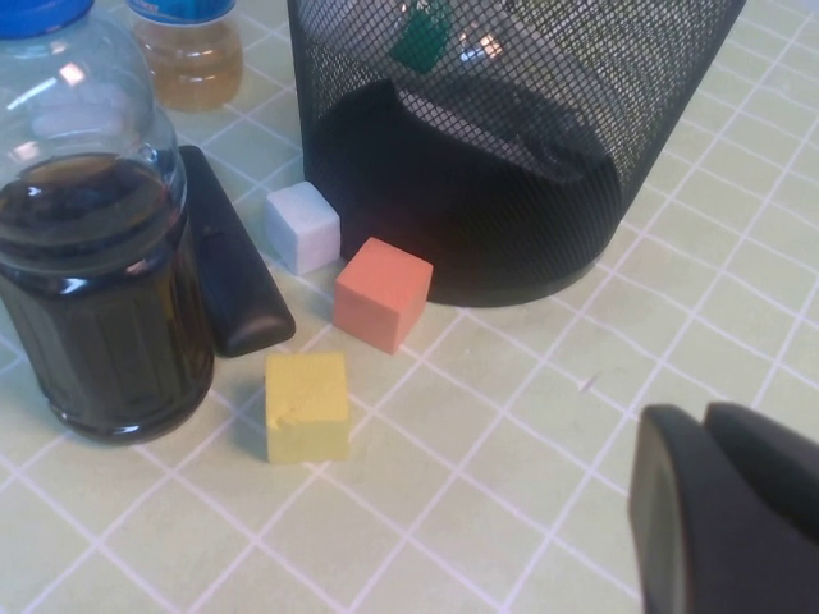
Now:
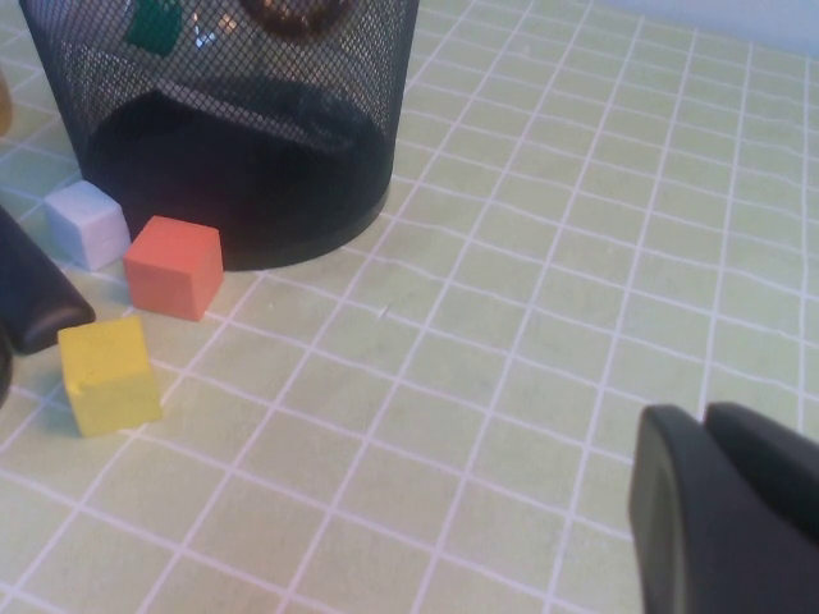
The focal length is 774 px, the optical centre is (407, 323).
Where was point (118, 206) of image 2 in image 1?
[337, 217]
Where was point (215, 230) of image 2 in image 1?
[429, 266]
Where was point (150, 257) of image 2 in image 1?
[362, 286]
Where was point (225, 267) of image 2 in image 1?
[428, 298]
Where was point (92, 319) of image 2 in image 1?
[292, 332]
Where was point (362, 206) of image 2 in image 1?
[583, 258]
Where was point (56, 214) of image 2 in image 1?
[276, 213]
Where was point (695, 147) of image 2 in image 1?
out of view
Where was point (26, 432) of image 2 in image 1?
[215, 444]
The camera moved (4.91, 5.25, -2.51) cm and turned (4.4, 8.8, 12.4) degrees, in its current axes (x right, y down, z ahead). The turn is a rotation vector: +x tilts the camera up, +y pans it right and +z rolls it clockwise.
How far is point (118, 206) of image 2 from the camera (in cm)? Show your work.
Match in image 1: (337, 217)
Lens distortion: small
Without the rotation = (337, 217) rotated by (-4.4, -8.8, -12.4) degrees = (201, 305)
Disparity in y = 305 - 206 = 99 px
Pixels from centre = 305 - 323 = -18 px
Depth = (focal length × move down - pixels from centre × move ahead) / disparity = (774 × 5.25 - (-18) × (-2.51)) / 99 = (4063.5 - 45.18) / 99 = 4018.32 / 99 = 40.6 cm
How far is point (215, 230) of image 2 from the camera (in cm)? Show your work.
Match in image 1: (429, 266)
Lens distortion: small
Without the rotation = (429, 266) rotated by (-4.4, -8.8, -12.4) degrees = (304, 334)
Disparity in y = 334 - 230 = 104 px
Pixels from centre = 334 - 323 = 11 px
Depth = (focal length × move down - pixels from centre × move ahead) / disparity = (774 × 5.25 - 11 × (-2.51)) / 104 = (4063.5 - (-27.61)) / 104 = 4091.11 / 104 = 39.3 cm
